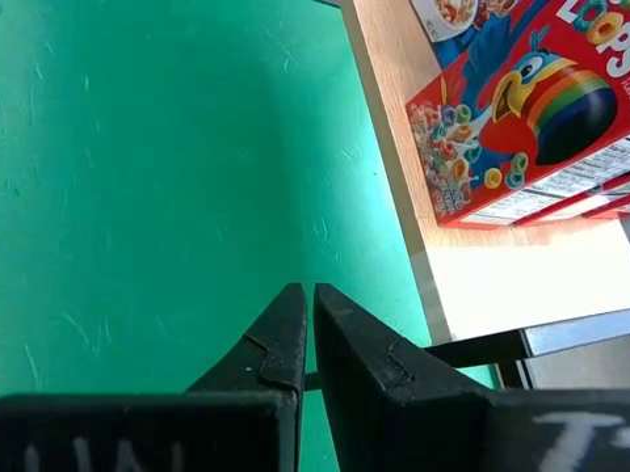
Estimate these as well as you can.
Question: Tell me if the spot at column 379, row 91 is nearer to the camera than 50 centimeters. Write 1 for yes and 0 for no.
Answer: 1

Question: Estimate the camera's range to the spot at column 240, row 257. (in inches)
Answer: Approx. 12.5 inches

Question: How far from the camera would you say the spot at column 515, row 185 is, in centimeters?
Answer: Approx. 18.4 centimeters

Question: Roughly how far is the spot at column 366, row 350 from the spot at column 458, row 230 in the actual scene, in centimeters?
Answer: Approx. 16.5 centimeters

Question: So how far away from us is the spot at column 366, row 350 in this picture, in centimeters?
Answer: Approx. 7.1 centimeters

